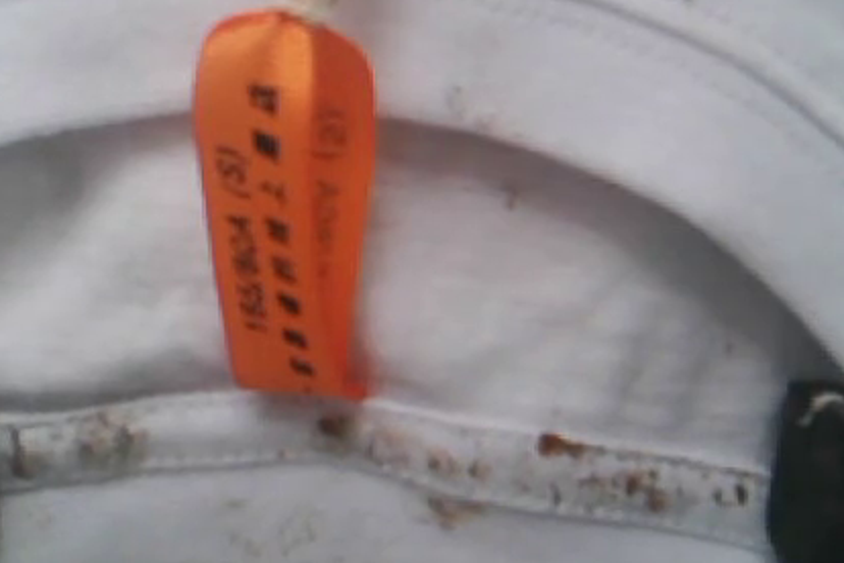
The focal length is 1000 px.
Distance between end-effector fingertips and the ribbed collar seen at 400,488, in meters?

0.006 m

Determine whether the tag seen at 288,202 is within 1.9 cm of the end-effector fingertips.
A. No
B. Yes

A

